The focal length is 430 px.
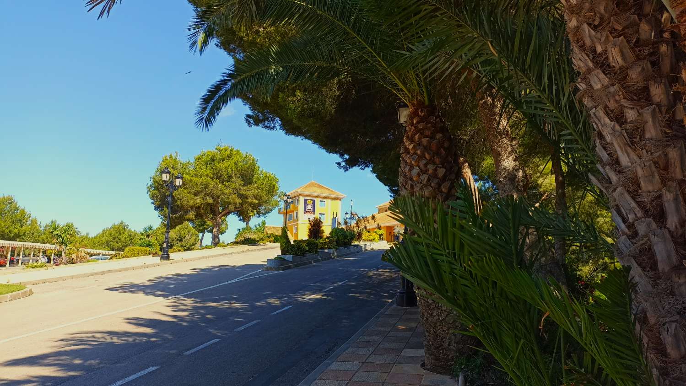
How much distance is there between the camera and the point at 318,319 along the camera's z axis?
886 centimetres

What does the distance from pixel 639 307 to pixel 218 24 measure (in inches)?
299

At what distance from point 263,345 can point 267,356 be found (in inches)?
26.6

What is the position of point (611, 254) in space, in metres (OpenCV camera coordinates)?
(2.03, 0.47, 3.21)

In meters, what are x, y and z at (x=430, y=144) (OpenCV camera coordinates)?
(1.14, -0.63, 5.51)

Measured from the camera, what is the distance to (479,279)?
2246mm

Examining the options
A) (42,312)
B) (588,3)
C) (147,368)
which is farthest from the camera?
(42,312)

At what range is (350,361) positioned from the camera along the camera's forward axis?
18.4 feet

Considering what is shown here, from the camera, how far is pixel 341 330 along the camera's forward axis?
7910mm

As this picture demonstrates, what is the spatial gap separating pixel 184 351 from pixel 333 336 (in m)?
2.46

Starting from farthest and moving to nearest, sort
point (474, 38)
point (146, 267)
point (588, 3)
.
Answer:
point (146, 267), point (474, 38), point (588, 3)

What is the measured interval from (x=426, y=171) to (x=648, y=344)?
396cm

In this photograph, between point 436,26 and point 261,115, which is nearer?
point 436,26

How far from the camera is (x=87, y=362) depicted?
5848 millimetres

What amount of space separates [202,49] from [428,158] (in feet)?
18.5

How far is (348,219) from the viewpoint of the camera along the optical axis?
4088 cm

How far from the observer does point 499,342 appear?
7.23 ft

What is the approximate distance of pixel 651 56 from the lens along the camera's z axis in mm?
1625

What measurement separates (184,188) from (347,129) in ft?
109

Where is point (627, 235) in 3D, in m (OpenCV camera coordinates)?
(1.09, 0.16, 1.64)

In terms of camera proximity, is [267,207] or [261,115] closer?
[261,115]

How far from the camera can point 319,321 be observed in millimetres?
8688

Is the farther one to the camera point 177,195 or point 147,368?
point 177,195
